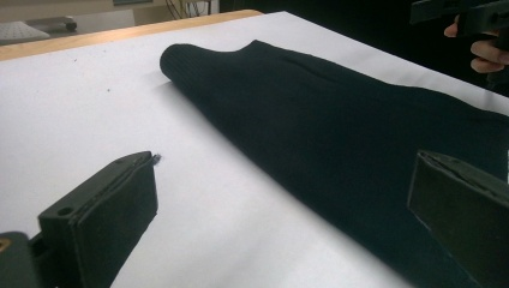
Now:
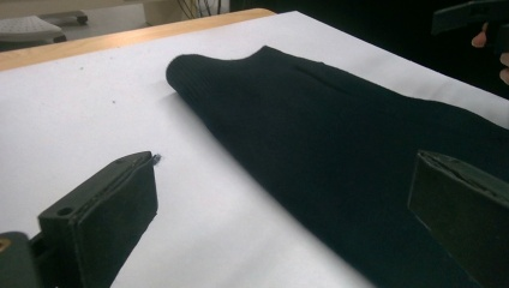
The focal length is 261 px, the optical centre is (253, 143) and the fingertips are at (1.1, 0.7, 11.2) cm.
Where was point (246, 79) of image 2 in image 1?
[238, 68]
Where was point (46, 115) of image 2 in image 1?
[40, 102]
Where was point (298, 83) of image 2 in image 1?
[288, 72]
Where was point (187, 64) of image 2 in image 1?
[181, 53]
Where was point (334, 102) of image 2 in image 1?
[323, 89]
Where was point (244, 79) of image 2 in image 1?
[236, 68]
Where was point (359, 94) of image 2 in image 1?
[347, 82]
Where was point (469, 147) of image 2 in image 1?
[449, 125]
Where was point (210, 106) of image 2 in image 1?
[205, 91]
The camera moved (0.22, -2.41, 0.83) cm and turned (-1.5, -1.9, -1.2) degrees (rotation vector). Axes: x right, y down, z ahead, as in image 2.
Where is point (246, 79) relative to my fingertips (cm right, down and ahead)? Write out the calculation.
In image 1: (238, 68)
Lens distortion: small
Corrected for the turn = (238, 68) rotated by (1.5, 1.9, 1.2) degrees = (248, 60)
Shift in y = 60 − 79 = -19 px
Pixels from centre = 60 − 143 = -83 px
Depth = (focal length × move down − pixels from centre × move ahead) / shift = (261 × (-2.41) − (-83) × 0.83) / (-19) = (-629.01 − (-68.89)) / (-19) = -560.12 / (-19) = 29.5 cm
Right of the camera = (x − centre x) × depth / focal length = (246 − 253) × 29.5 / 261 = -0.8 cm
Down from the camera = (y − centre y) × depth / focal length = (79 − 143) × 29.5 / 261 = -7.2 cm
Offset = (right, down, depth) − fingertips = (-0.8, -7.2, 29.5) − (1.1, 0.7, 11.2) = (-1.9, -7.9, 18.3) cm
Would the fingertips close on that exact spot? no
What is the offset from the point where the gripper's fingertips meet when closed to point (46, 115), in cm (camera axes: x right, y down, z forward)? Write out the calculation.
In image 1: (40, 102)
Lens distortion: small
Corrected for the turn = (40, 102) rotated by (1.5, 1.9, 1.2) degrees = (54, 92)
Shift in y = 92 − 115 = -23 px
Pixels from centre = 92 − 143 = -51 px
Depth = (focal length × move down − pixels from centre × move ahead) / shift = (261 × (-2.41) − (-51) × 0.83) / (-23) = (-629.01 − (-42.33)) / (-23) = -586.68 / (-23) = 25.5 cm
Right of the camera ≈ -20.5 cm
Down from the camera ≈ -2.7 cm
Offset = (right, down, depth) − fingertips = (-20.5, -2.7, 25.5) − (1.1, 0.7, 11.2) = (-21.6, -3.4, 14.3) cm
Would the fingertips close on that exact spot? no
